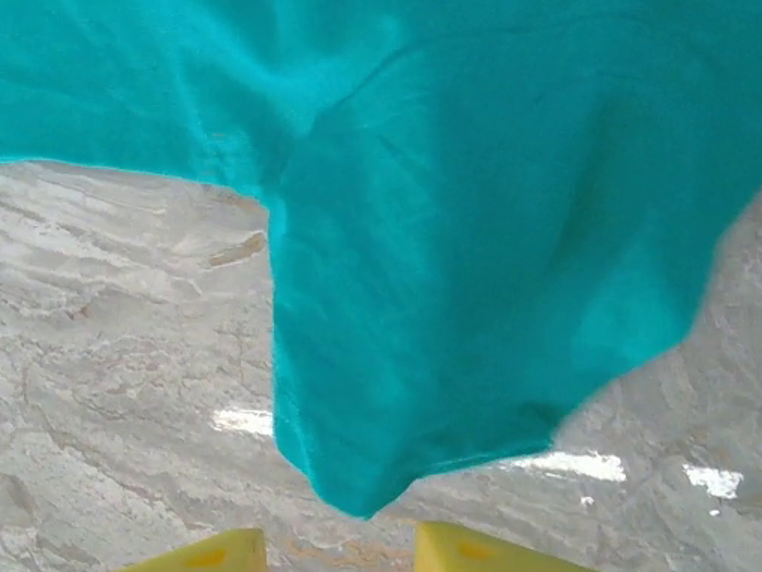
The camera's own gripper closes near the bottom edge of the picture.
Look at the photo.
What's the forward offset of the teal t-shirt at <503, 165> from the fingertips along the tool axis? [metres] 0.098 m.
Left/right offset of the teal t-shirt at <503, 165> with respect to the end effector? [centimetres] 4.7 cm to the right.
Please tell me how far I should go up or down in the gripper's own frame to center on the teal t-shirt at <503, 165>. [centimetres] 4.4 cm up.
